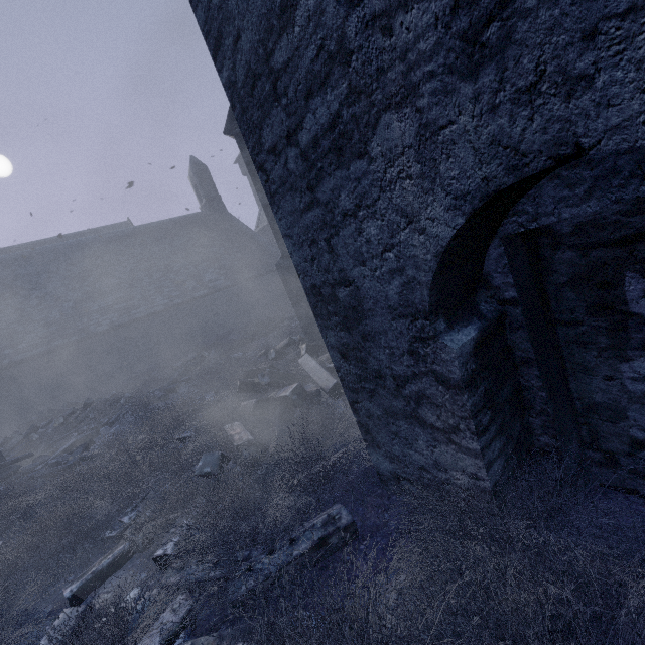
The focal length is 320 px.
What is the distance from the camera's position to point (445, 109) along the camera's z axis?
1197mm

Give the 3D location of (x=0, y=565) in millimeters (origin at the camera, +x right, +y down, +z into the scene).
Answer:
(-3296, 2491, 3301)

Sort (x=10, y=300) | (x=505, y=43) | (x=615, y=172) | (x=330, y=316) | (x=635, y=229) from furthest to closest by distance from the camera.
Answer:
1. (x=10, y=300)
2. (x=330, y=316)
3. (x=635, y=229)
4. (x=615, y=172)
5. (x=505, y=43)

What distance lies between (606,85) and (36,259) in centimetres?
2547

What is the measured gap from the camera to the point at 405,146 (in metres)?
1.38

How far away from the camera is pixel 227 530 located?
94.7 inches

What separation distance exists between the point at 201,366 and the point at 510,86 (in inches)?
452

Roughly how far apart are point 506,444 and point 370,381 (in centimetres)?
89

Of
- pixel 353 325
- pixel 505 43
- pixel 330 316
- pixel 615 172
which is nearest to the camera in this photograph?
pixel 505 43

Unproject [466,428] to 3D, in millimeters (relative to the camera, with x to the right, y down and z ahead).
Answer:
(779, 577, 1750)

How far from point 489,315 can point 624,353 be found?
2.28 ft

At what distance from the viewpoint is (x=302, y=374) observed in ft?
17.7

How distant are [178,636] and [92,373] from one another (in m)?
16.8

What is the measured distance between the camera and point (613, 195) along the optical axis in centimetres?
133

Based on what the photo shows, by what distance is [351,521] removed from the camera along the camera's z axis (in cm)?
230

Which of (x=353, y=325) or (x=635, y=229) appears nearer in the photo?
(x=635, y=229)

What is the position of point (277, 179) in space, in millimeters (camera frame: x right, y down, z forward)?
(-305, -969, 2191)

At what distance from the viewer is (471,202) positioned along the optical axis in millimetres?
1259

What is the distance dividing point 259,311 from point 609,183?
19478 millimetres

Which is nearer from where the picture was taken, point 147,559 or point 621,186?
point 621,186

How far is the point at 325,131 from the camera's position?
1.70m

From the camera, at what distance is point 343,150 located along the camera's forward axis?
1.65m
